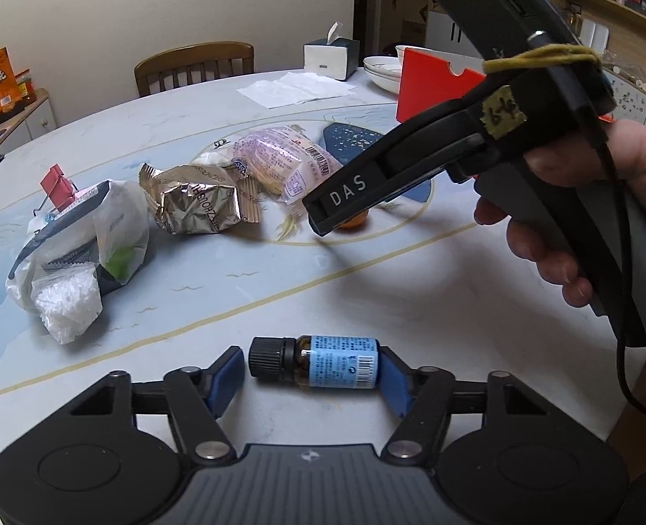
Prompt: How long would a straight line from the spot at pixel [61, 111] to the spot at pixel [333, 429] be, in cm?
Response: 139.5 centimetres.

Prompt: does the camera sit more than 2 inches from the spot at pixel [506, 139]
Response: Yes.

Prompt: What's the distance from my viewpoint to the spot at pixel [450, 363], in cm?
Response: 16.7 centimetres.

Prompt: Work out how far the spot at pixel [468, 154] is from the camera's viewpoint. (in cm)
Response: 10.0 centimetres.

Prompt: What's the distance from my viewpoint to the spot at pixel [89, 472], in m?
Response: 0.040 metres.

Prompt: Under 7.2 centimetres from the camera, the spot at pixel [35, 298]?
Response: No.

